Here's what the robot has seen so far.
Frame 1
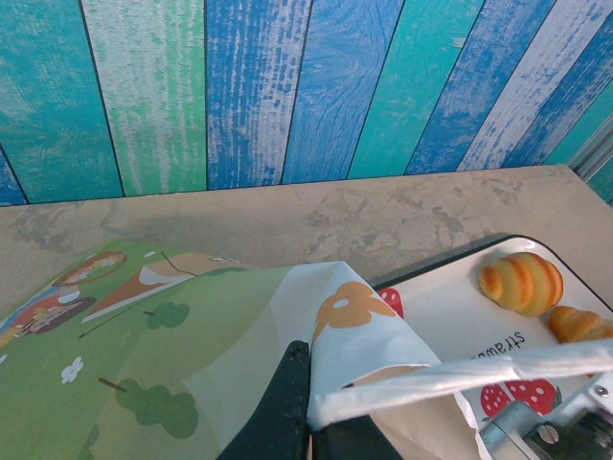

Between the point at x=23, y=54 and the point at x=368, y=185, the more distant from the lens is the point at x=368, y=185.
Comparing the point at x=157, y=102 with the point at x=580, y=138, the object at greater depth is the point at x=580, y=138.
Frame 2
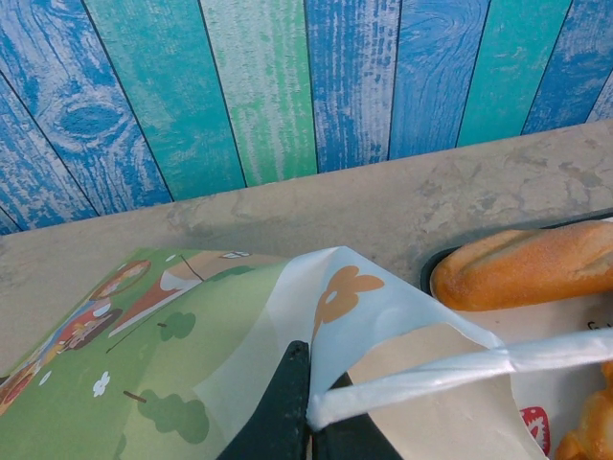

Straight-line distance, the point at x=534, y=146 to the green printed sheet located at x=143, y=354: 496 millimeters.
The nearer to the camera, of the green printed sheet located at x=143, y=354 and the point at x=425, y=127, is the green printed sheet located at x=143, y=354.
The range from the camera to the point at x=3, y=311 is 371 millimeters.
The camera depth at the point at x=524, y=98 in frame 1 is 514 millimeters.
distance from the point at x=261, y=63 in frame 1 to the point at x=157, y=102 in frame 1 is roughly 109 millimeters
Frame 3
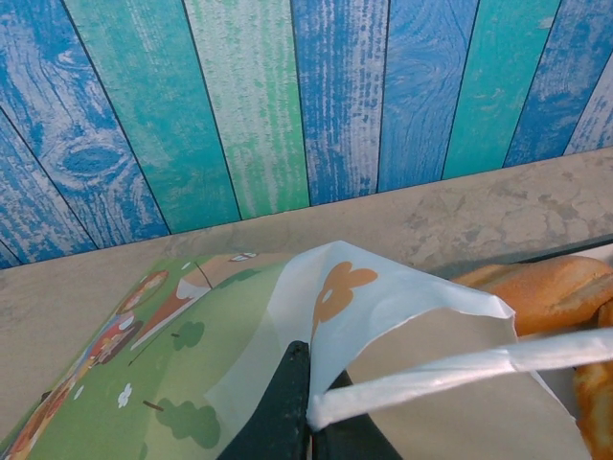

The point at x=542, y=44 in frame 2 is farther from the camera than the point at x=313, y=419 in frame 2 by 359 millimeters.
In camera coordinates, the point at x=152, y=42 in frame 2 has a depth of 345 millimeters.
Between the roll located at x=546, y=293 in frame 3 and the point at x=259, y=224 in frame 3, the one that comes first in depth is the roll located at x=546, y=293 in frame 3.
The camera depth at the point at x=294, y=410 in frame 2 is 61 millimeters.
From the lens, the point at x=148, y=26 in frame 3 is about 329 millimeters away.
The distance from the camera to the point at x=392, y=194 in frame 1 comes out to 498 millimeters.
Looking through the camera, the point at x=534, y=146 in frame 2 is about 470 millimeters away.
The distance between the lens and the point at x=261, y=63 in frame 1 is 366 millimeters.
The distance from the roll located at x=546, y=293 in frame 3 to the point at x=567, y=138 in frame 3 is 320 millimeters.
